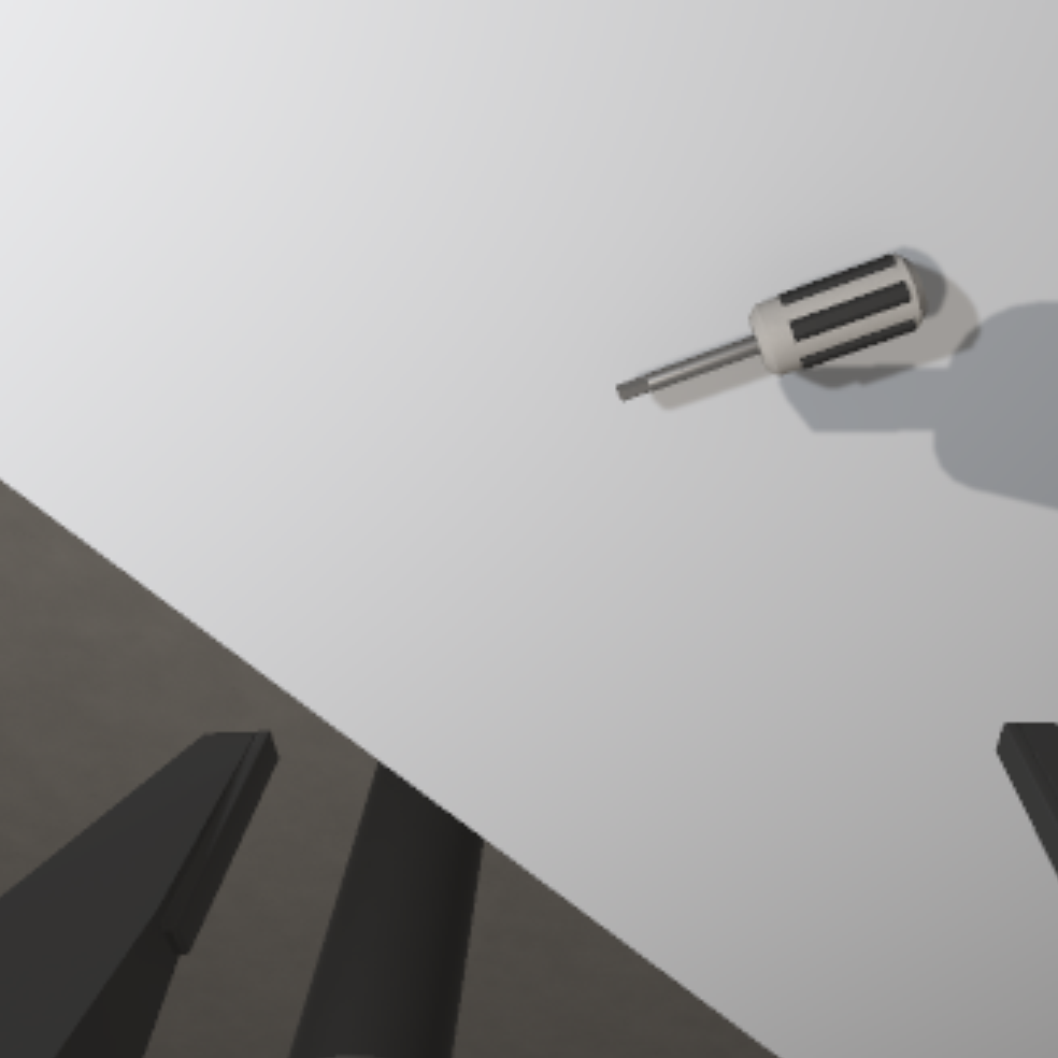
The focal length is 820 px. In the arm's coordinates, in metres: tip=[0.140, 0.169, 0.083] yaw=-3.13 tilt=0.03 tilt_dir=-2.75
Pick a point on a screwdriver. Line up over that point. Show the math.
Screwdriver: pixel (814, 324)
Where the gripper would land: (618, 307)
Offset right in the picture ≈ 0.055 m
Offset up in the picture ≈ 0.001 m
Picture right, in the arm's axes = (cos(yaw), sin(yaw)) = (cos(-3.13), sin(-3.13)) = (-1.000, -0.012)
Picture up, in the arm's axes = (-sin(yaw), cos(yaw)) = (0.012, -1.000)
Move = offset right × picture right + offset up × picture up = 0.055 × (-1.000, -0.012) + 0.001 × (0.012, -1.000) = (-0.055, -0.002) m
Goal = tip + move = (0.140, 0.169) + (-0.055, -0.002) = (0.085, 0.167) m
Distance to move = √((-0.055)² + (-0.002)²) = 0.055 m
Lined up before moving (within 0.02 m)? 0.055 ≥ 0.02, so no
